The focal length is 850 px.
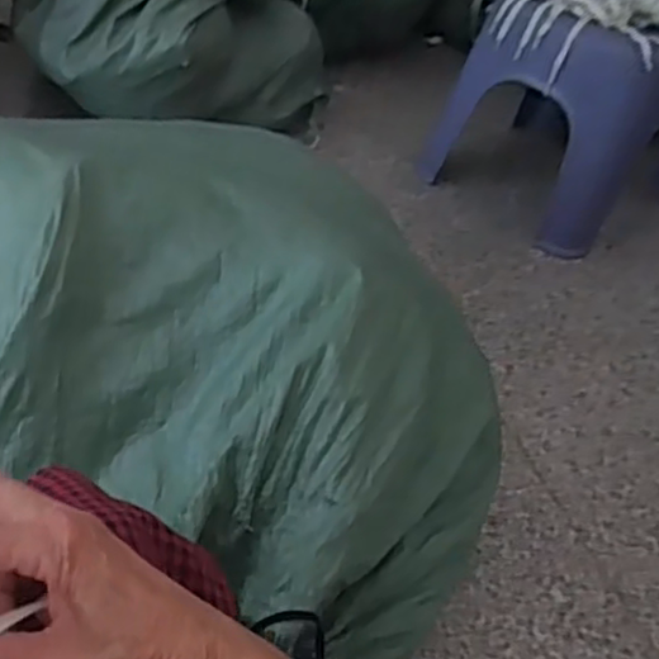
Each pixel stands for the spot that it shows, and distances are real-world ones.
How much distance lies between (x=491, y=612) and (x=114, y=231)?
600 millimetres

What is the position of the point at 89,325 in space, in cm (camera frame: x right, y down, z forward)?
(-25.0, -0.6, 86.0)

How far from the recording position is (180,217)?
2.937 ft

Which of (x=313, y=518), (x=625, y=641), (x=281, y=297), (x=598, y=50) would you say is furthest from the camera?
(x=598, y=50)

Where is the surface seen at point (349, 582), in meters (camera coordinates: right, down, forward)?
(0.018, 0.241, 0.798)

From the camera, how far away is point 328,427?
805 millimetres

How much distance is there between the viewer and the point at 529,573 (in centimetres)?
104.5

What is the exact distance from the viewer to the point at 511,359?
1.350m

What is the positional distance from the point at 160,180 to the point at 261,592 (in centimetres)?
43.8

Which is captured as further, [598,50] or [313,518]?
[598,50]

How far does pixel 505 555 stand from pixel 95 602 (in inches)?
31.90

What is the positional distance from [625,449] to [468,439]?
0.447 meters

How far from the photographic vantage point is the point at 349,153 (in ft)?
5.672

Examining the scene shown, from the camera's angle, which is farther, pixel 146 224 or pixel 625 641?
pixel 625 641

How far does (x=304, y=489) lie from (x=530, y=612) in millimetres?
367

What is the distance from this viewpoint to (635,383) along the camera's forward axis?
1.358 meters

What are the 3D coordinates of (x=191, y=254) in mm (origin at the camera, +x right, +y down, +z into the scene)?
(-145, -76, 885)

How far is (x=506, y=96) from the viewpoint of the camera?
6.197 feet

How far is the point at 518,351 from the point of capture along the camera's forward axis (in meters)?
1.366

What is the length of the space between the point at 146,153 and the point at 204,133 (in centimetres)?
13.0

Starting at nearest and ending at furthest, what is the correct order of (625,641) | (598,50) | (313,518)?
(313,518), (625,641), (598,50)

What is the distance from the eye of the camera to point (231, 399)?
847 millimetres

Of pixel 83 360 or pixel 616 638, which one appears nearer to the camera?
pixel 83 360
